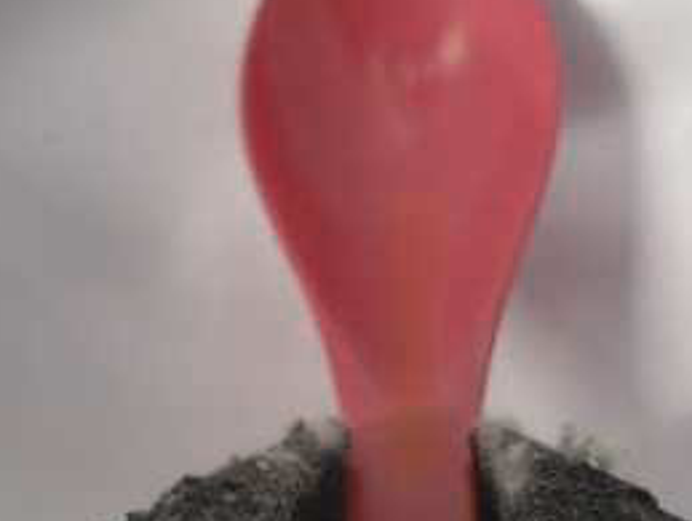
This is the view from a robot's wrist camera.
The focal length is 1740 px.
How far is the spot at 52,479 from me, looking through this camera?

About 7.6 in.

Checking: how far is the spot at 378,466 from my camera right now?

About 6.3 in.

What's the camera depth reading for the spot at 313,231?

About 7.2 in.

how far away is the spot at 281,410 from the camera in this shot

About 8.2 in.

